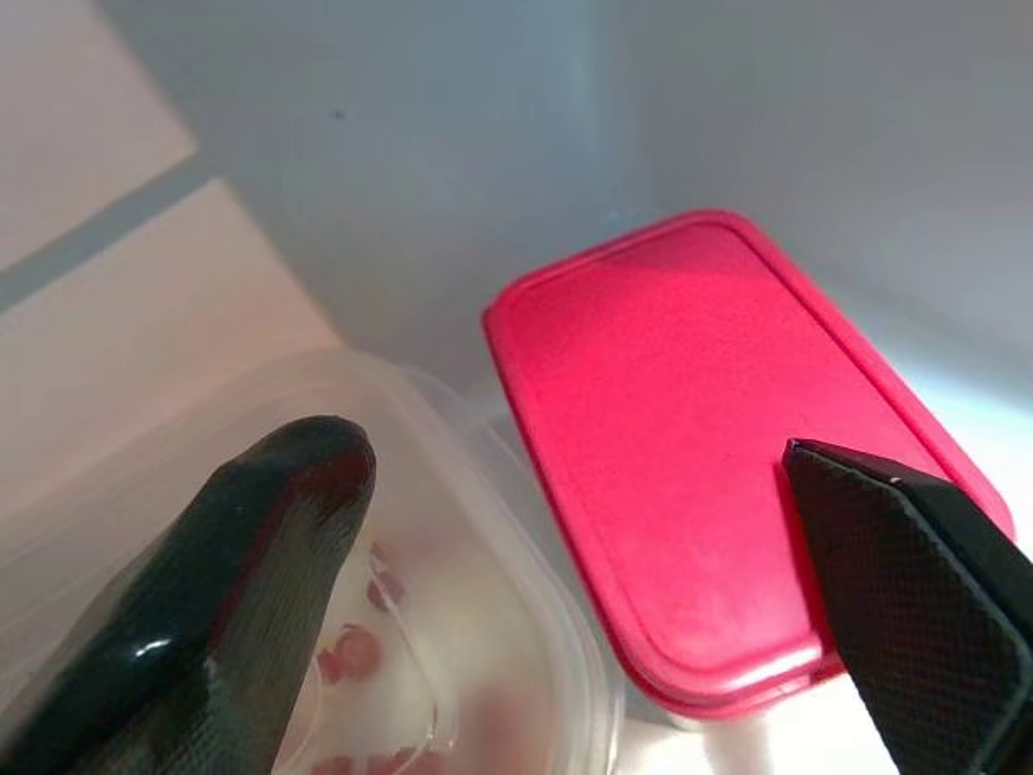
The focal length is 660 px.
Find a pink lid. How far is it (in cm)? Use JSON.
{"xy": [665, 356], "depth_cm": 11.7}
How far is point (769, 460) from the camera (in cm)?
10.4
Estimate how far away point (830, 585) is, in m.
0.091
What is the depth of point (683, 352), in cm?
11.7
